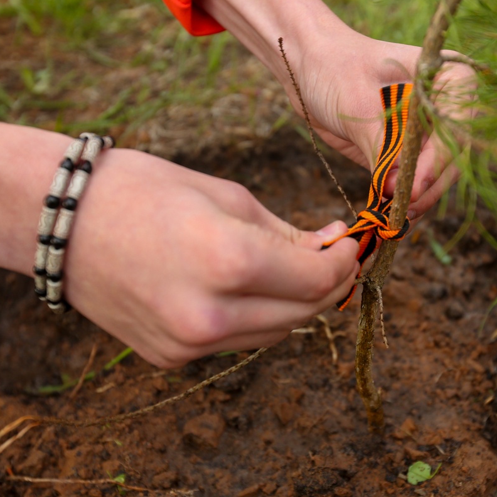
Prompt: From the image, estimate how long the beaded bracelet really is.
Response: ~6.0 centimetres

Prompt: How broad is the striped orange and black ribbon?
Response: ~2.4 centimetres

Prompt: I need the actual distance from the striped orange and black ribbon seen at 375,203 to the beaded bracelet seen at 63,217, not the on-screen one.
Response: ~12.9 centimetres

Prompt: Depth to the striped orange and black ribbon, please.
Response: ~39.0 centimetres

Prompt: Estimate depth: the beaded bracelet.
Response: ~32.8 centimetres

